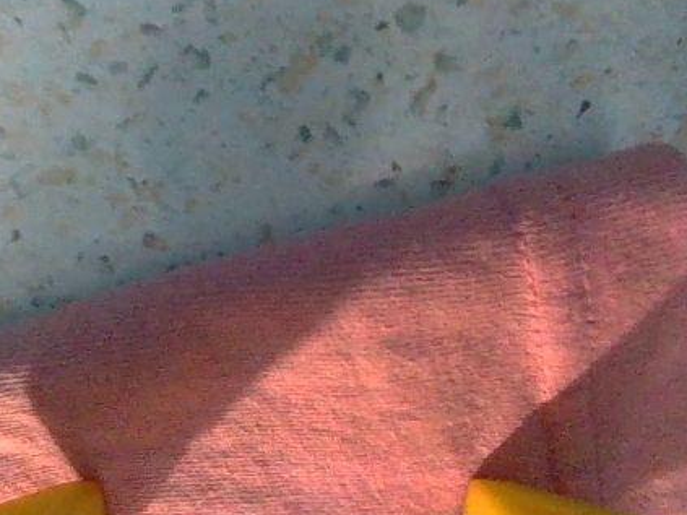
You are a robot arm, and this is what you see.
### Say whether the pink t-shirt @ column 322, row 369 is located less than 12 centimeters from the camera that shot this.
yes

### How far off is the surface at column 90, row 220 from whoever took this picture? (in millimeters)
Approximately 80 millimeters.

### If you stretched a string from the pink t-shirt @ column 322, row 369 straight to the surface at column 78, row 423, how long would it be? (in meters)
Close to 0.033 meters.

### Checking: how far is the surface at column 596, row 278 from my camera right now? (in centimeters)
Approximately 8.2 centimeters.

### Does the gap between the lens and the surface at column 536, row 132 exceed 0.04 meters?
yes

